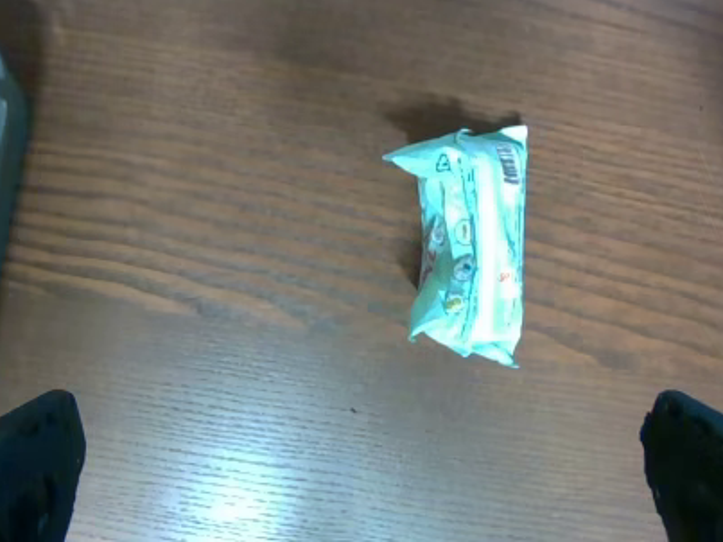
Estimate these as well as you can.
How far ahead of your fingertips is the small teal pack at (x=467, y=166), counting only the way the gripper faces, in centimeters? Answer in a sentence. To be level with the small teal pack at (x=467, y=166), the gripper must still advance 19.3 cm.
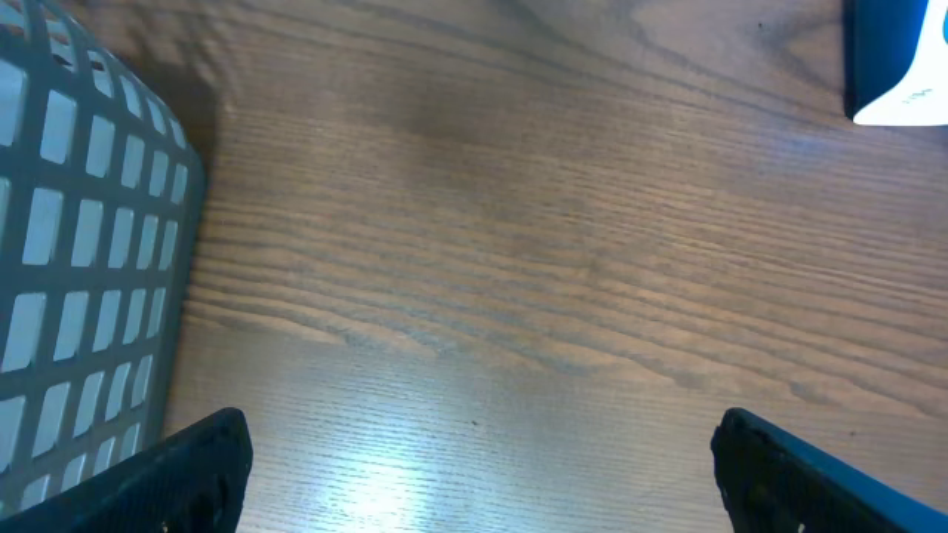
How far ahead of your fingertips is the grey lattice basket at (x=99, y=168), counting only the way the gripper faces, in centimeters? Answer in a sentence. To be level with the grey lattice basket at (x=99, y=168), the gripper must still advance 11.5 cm.
